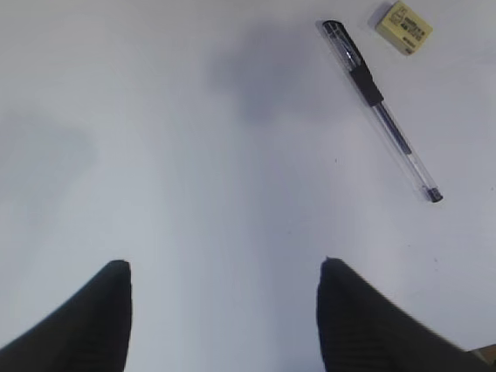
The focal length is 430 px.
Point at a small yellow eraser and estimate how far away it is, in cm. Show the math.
Position in the image: (402, 26)
Edge pixels: (387, 14), (422, 45)
Apparent span = sqrt((422 - 387)^2 + (45 - 14)^2) = 47 px
True span: about 3.3 cm
Distance from the camera = focal length * true span / apparent span = 430 * 3.3 / 47 = 30.2 cm
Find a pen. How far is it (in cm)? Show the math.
Position in the image: (349, 54)
Edge pixels: (328, 20), (437, 201)
Apparent span = sqrt((437 - 328)^2 + (201 - 20)^2) = 211 px
True span: about 15.0 cm
Distance from the camera = focal length * true span / apparent span = 430 * 15.0 / 211 = 30.6 cm
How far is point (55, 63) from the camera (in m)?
0.294
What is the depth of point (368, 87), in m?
0.303
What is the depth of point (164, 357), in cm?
30.1
